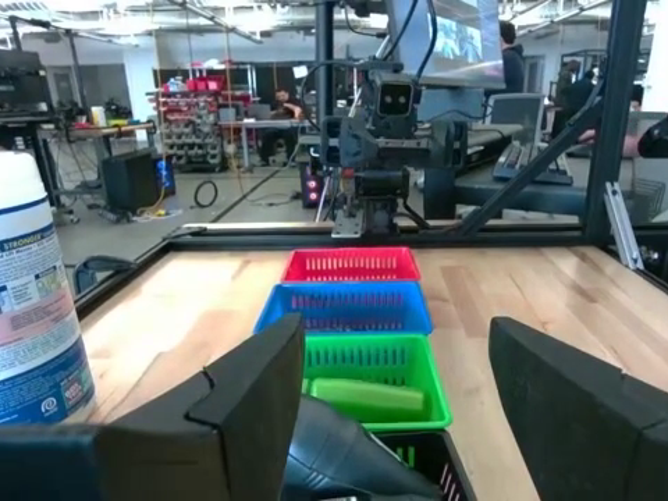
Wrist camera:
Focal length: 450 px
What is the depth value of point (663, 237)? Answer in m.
0.723
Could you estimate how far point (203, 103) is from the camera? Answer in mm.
4499
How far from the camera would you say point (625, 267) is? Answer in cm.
63.5
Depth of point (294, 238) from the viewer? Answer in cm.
78.2
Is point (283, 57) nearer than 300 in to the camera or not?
yes
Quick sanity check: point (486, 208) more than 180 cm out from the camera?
no
